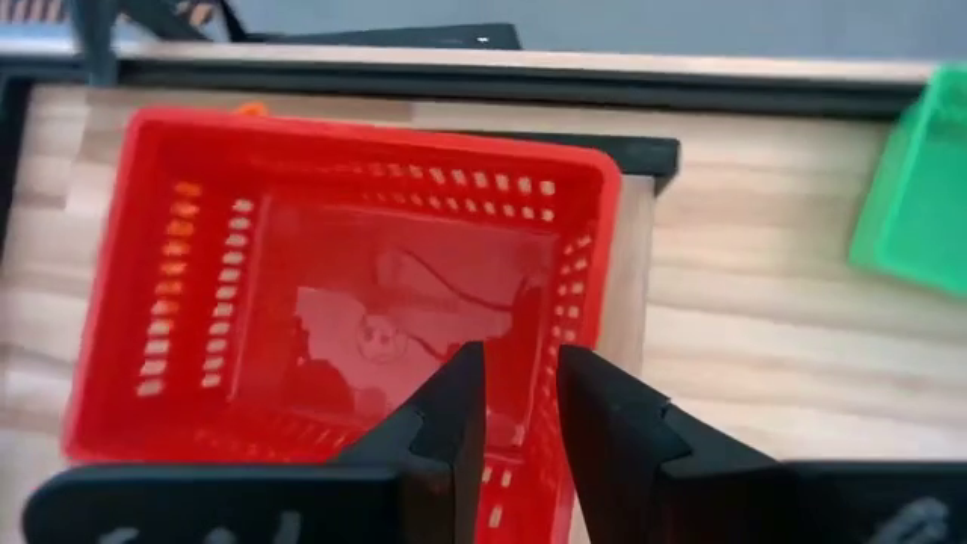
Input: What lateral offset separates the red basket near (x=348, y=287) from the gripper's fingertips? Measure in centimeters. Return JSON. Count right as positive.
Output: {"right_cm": -6.5}
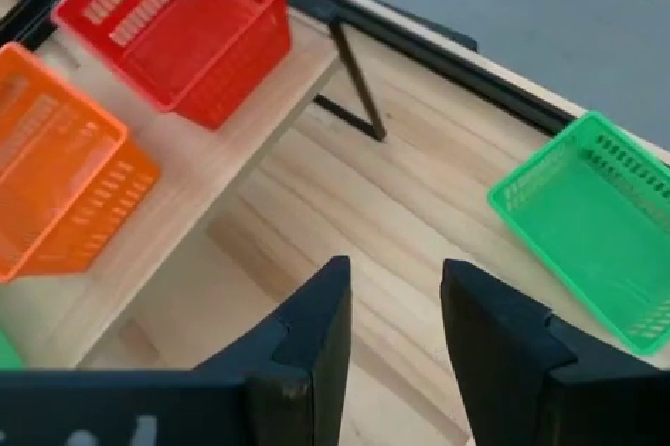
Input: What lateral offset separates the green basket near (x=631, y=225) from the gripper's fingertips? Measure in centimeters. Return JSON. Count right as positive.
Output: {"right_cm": 22.0}
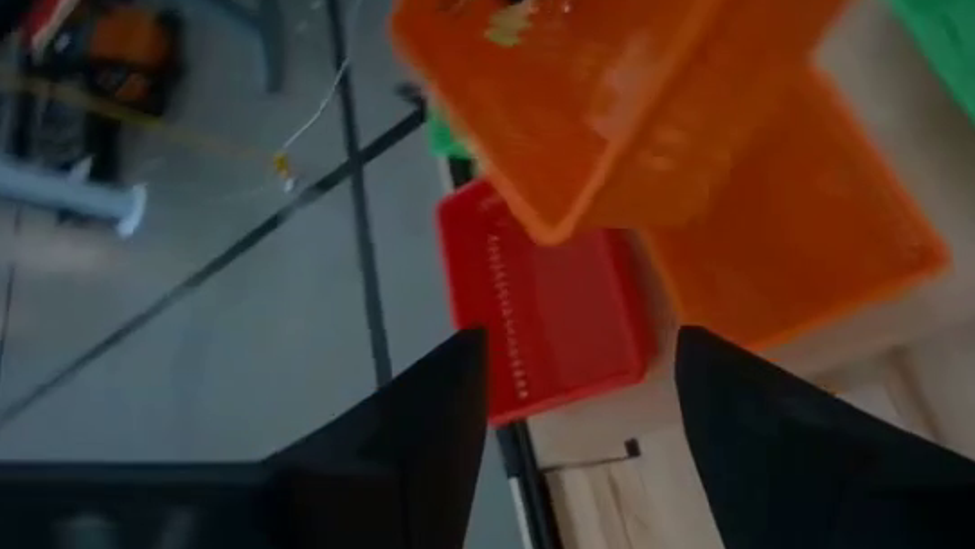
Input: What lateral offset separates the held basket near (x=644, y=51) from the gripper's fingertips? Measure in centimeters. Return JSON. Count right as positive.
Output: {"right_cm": 3.1}
